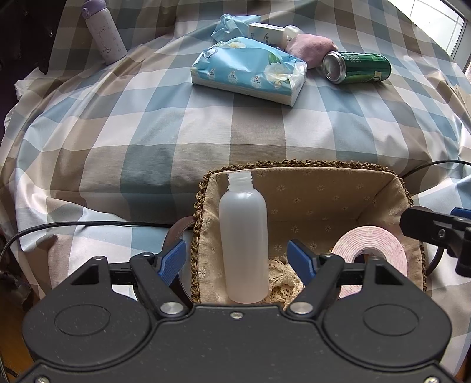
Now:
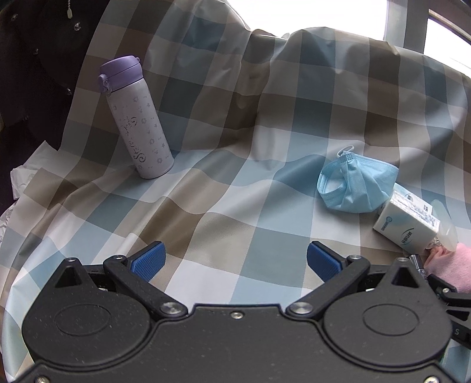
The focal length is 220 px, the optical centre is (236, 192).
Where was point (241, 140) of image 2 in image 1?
[168, 32]
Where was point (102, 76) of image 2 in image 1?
[85, 8]
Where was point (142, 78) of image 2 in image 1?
[106, 7]
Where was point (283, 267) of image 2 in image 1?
[191, 61]
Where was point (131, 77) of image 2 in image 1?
[101, 6]
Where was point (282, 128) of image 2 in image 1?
[192, 20]
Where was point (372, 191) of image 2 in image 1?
[241, 27]
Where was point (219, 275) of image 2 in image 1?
[156, 71]
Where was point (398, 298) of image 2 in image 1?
on the gripper
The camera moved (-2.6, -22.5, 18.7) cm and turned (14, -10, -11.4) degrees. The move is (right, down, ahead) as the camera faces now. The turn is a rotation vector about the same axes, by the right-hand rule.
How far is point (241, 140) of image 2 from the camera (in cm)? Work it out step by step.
In image 1: (168, 32)
Lens distortion: too large to triangulate
Depth ≈ 35.4 cm
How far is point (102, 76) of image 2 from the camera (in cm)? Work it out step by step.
In image 1: (85, 8)
Lens distortion: too large to triangulate
Depth ≈ 21.1 cm
